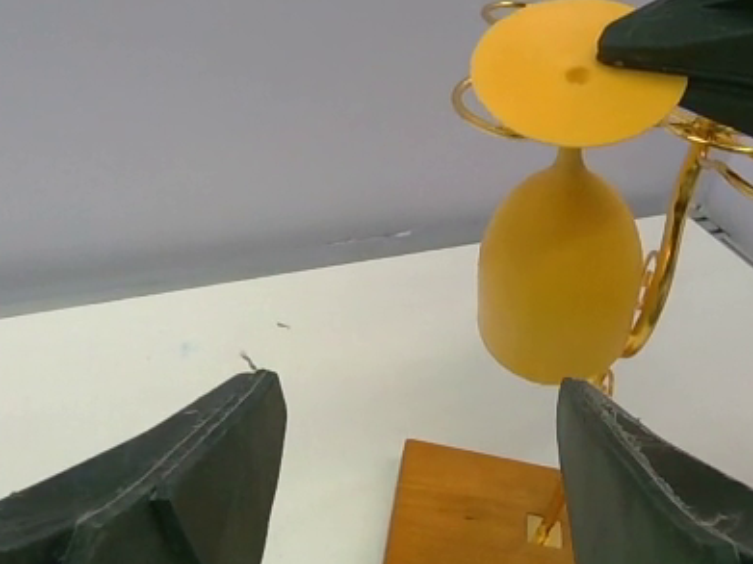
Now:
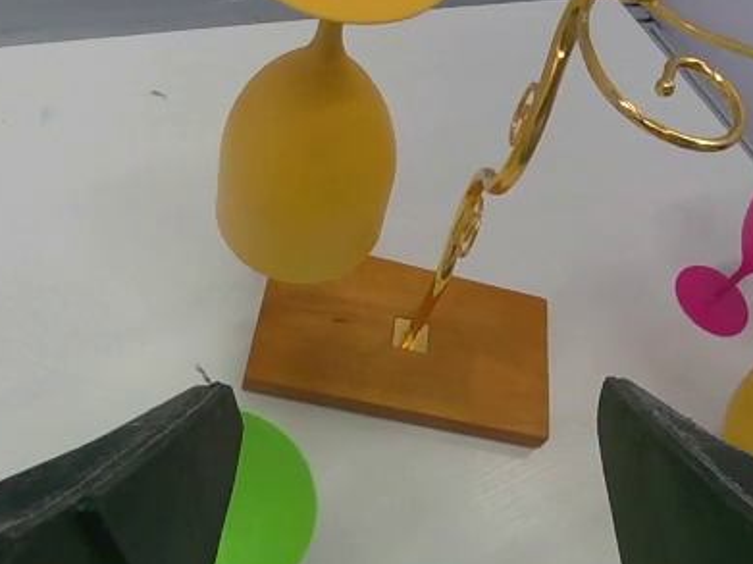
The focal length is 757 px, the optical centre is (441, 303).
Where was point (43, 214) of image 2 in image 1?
hidden
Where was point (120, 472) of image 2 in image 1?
on the gripper
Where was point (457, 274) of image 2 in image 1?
hidden
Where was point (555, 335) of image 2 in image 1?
hidden
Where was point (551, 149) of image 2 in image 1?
[652, 350]
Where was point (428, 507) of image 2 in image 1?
out of view
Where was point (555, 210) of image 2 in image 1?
[666, 406]
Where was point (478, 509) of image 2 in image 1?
out of view
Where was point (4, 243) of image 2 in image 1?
hidden
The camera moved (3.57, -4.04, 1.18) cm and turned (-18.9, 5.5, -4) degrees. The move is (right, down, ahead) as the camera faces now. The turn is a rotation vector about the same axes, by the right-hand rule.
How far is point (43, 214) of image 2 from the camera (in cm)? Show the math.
Same point in image 1: hidden, so can't triangulate
Estimated depth ≈ 51.8 cm
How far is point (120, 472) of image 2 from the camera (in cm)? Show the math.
Same point in image 1: it moves with the camera, so can't triangulate
Estimated depth ≈ 9.3 cm
